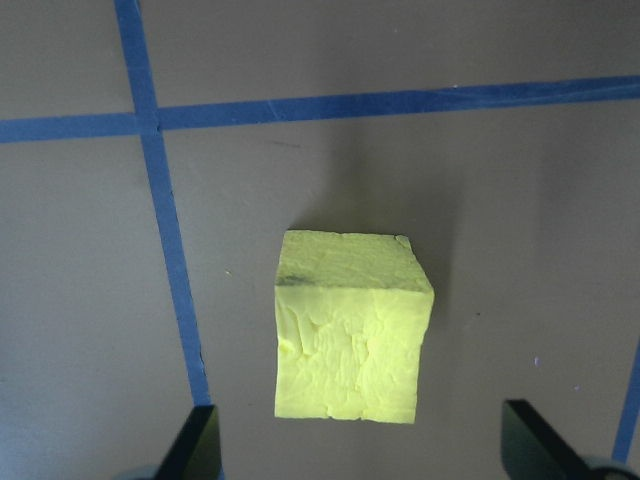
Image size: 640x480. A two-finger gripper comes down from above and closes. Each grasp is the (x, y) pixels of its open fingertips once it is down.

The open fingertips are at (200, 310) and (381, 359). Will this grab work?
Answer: No

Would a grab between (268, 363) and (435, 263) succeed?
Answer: Yes

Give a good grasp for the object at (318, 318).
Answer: [[258, 315], [434, 319]]

